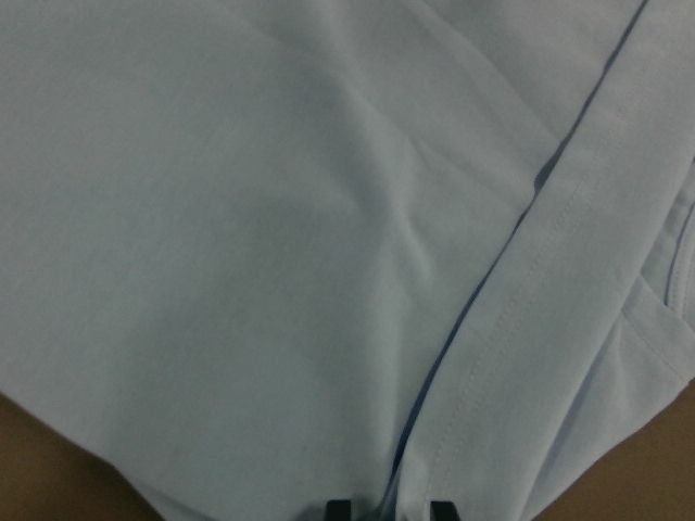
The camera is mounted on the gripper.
(1) Give the depth of the spot at column 66, row 459 relative to the camera. Tell me briefly.
Solution: About 146 millimetres.
(2) Checking: how far is the spot at column 12, row 295 from my camera right now? Tell me briefly.
Solution: Looks like 147 millimetres.
(3) I want to know how far the spot at column 658, row 176 is from the camera. Tell me briefly.
Solution: Roughly 206 millimetres from the viewpoint.
(4) If I'm looking through this camera, how far away is the spot at column 609, row 286? Tell me briefly.
Solution: About 193 millimetres from the camera.
